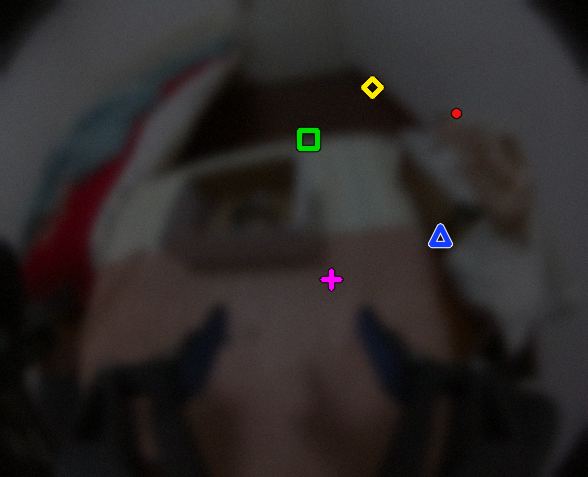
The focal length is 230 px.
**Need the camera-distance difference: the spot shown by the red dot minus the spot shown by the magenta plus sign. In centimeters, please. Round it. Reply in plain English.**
About 37 centimeters.

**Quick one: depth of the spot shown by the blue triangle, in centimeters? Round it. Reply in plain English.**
Around 61 centimeters.

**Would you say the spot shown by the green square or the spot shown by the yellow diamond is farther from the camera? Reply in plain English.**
My answer is the spot shown by the yellow diamond.

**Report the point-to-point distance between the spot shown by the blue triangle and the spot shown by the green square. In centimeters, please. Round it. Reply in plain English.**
Approximately 87 centimeters.

